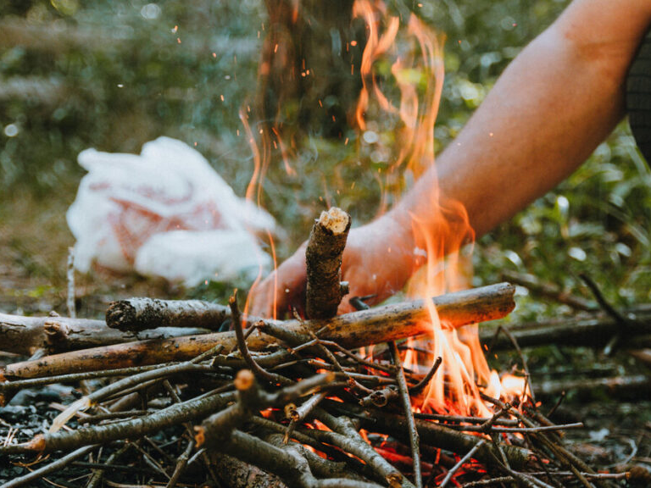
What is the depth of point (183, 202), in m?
1.796
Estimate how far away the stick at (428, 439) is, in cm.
98.4
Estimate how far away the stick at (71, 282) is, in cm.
111.4
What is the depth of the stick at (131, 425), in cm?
89.7
